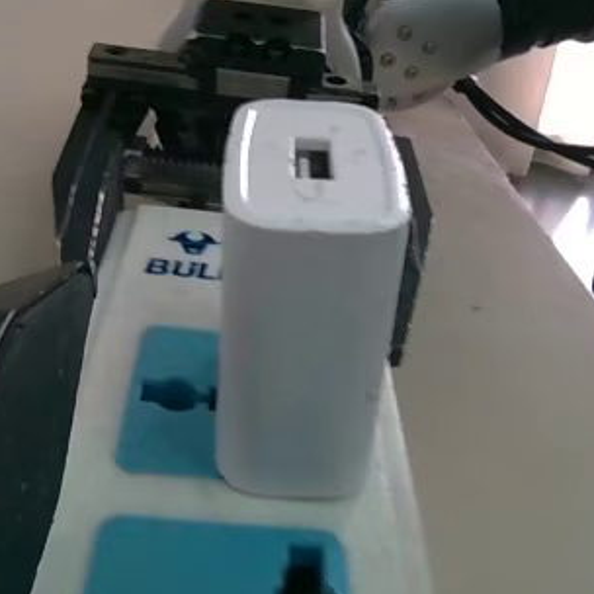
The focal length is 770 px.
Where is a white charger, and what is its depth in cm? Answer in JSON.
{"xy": [317, 204], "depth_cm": 10.4}
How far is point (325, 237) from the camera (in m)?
0.10
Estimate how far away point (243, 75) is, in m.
0.20
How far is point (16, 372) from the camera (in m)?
0.07
